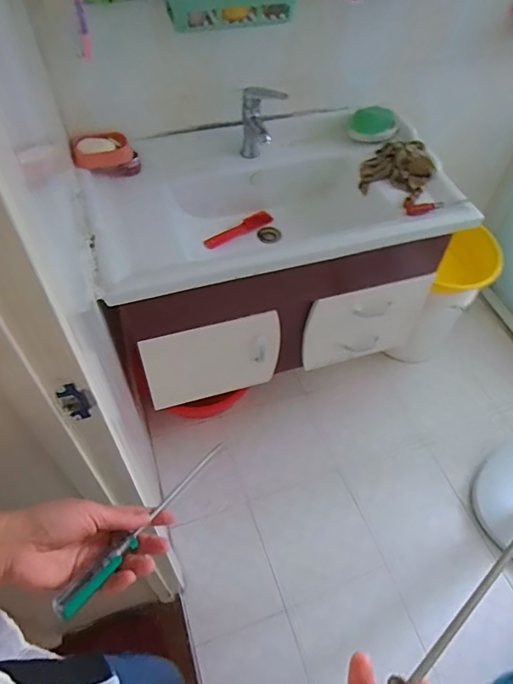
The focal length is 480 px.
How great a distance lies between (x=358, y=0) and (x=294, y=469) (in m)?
1.195

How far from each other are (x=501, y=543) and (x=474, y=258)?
0.805 m

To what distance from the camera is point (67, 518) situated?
0.417m

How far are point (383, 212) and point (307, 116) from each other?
12.05 inches

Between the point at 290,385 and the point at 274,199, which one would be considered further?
the point at 290,385

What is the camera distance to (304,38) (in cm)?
99.6

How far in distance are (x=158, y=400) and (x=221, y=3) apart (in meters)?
0.860

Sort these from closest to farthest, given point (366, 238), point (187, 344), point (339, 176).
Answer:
1. point (366, 238)
2. point (187, 344)
3. point (339, 176)

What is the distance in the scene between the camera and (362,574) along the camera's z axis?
1.395 m

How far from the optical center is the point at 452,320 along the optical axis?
5.569 ft

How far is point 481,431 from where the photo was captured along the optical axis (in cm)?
160.8

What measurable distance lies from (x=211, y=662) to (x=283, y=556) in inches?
12.38

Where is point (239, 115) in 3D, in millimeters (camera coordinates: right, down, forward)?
(-39, -532, 1138)

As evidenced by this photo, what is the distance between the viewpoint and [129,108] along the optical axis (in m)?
1.084

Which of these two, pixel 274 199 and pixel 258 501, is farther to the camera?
pixel 258 501

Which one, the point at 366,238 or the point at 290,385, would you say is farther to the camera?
the point at 290,385

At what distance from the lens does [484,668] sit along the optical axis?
1.193 m

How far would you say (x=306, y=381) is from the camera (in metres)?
1.636

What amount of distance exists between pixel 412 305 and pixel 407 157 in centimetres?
36.3

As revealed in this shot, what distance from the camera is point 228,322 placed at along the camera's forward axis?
3.583 ft

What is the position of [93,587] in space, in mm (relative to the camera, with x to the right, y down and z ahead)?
(-140, 211, 415)

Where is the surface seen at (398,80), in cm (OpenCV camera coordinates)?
(37.5, -69.1, 127.6)

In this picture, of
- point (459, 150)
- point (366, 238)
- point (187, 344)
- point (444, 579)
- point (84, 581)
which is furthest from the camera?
point (459, 150)
